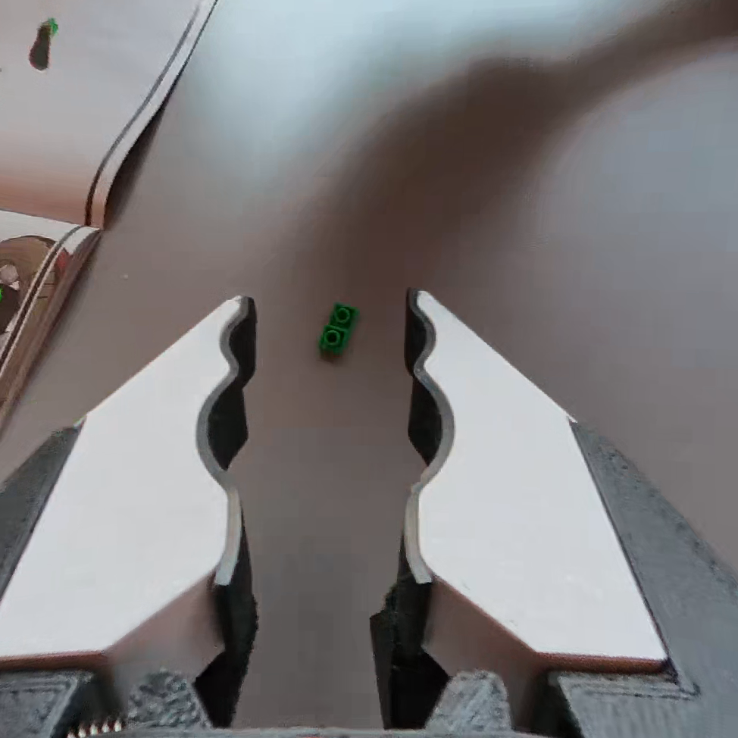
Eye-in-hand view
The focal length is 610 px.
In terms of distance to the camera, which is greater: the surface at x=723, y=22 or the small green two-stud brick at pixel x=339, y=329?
surface at x=723, y=22

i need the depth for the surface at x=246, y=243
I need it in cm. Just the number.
21

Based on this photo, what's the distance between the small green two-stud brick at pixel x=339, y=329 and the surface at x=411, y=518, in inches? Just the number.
5

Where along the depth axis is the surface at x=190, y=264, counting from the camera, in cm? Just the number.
21

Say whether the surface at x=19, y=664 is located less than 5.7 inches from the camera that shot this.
yes

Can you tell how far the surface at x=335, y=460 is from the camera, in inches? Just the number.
7

